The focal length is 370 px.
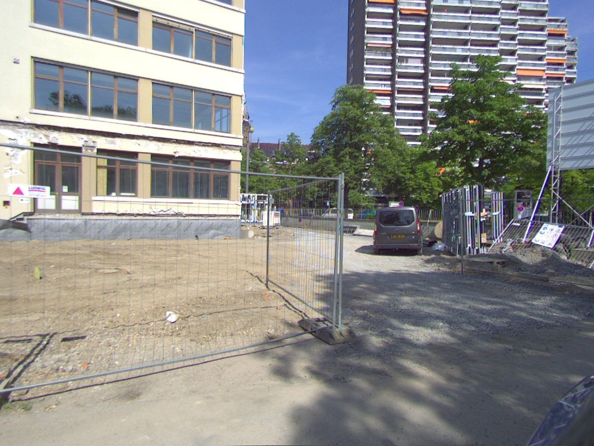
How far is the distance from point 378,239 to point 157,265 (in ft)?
26.7

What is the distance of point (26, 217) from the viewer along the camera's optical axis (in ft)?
59.2

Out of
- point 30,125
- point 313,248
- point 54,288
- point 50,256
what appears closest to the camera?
point 54,288

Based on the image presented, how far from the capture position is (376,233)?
1411 cm

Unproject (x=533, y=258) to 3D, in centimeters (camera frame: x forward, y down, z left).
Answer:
(1237, 108, -758)

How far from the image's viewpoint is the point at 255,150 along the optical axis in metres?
51.8

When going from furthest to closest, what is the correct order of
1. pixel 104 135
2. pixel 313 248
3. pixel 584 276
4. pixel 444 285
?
pixel 104 135 > pixel 313 248 > pixel 584 276 > pixel 444 285

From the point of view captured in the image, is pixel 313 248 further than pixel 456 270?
Yes

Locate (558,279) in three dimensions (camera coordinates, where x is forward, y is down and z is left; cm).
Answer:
(865, 122, -584)

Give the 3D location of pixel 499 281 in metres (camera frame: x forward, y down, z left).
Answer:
(8.77, 1.30, -4.61)

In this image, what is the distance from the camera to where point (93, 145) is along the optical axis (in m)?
19.6

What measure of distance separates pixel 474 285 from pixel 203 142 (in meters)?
18.5

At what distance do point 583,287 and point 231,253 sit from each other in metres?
9.56

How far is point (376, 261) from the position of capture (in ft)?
40.5

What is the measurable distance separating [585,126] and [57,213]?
82.3ft

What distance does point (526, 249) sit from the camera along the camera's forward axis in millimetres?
13334

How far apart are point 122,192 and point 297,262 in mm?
14098

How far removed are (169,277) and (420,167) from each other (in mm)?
44880

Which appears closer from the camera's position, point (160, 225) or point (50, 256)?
point (50, 256)

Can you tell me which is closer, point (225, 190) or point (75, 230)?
point (75, 230)

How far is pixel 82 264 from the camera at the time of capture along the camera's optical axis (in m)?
9.23

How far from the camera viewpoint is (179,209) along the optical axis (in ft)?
72.9

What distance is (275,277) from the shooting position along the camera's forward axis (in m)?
8.85
